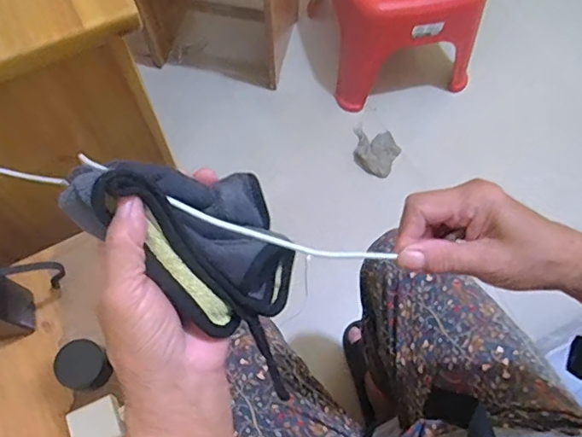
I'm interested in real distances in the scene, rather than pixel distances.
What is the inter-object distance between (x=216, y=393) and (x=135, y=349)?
59mm

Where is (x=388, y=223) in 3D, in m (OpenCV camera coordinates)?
(0.244, 0.012, 1.256)

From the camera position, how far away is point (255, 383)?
556mm

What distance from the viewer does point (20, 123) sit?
1.762 feet

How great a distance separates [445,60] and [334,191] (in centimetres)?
45.4

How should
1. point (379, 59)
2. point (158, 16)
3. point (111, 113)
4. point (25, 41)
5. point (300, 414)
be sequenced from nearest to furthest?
point (25, 41) → point (300, 414) → point (111, 113) → point (379, 59) → point (158, 16)

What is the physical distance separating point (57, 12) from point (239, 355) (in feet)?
1.316

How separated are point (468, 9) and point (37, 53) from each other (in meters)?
0.983

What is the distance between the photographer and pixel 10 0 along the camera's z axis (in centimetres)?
47.7

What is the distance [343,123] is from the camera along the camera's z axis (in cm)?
132.2

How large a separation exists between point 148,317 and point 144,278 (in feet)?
0.072

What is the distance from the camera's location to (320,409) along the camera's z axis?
0.557m

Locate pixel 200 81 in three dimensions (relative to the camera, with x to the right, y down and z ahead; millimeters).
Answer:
(-247, -372, 1367)

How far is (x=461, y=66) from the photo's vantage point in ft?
4.306

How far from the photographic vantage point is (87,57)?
50.2 cm

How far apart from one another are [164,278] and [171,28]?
1317 mm

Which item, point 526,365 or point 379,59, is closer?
point 526,365

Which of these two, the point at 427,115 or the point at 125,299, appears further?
the point at 427,115

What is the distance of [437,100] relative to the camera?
54.29 inches

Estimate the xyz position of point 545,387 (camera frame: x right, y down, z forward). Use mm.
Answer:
(266, 177, 524)

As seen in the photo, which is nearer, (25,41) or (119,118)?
(25,41)

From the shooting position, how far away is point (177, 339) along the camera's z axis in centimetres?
29.2

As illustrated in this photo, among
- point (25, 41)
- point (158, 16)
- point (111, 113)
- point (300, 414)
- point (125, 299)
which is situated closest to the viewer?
point (125, 299)
